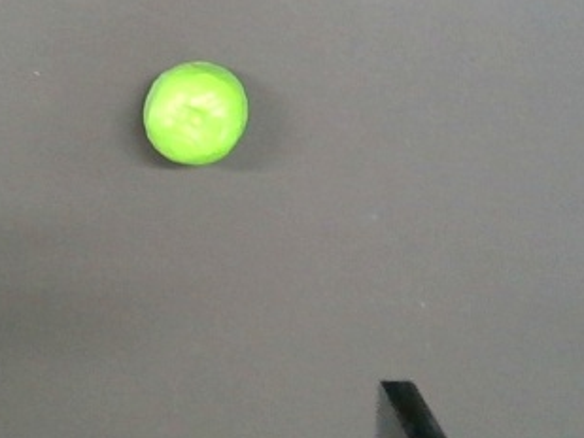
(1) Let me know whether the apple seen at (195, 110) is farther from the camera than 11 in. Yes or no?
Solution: Yes.
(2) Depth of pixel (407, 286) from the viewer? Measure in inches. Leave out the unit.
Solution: 24.7
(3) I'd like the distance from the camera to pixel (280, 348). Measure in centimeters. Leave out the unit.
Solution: 62.7
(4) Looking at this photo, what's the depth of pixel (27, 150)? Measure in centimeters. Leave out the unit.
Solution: 55.5
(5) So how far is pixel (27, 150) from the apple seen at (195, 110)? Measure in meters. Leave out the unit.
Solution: 0.155
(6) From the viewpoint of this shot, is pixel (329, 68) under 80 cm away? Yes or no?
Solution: Yes.
